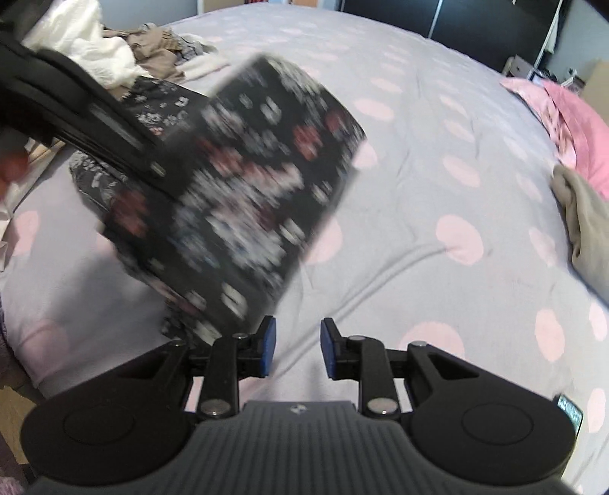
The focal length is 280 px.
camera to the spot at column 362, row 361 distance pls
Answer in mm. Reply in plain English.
The distance between the camera and the spot at column 362, row 361 comes out to 80 mm.
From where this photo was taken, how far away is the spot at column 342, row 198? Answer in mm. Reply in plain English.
The scene depth at the spot at column 342, row 198 is 292 mm.
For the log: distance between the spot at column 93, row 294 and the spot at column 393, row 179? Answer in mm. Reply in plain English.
Taking depth into account, the spot at column 93, row 294 and the spot at column 393, row 179 are 346 mm apart.
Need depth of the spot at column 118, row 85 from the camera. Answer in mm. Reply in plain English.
Judging by eye, the spot at column 118, row 85 is 288 mm from the camera.
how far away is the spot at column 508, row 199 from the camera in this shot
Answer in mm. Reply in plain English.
In this image, the depth of the spot at column 508, row 199 is roughly 340 mm.
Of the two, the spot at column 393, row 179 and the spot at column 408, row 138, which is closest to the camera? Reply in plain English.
In the comparison between the spot at column 393, row 179 and the spot at column 408, row 138, the closer to the camera is the spot at column 393, row 179.
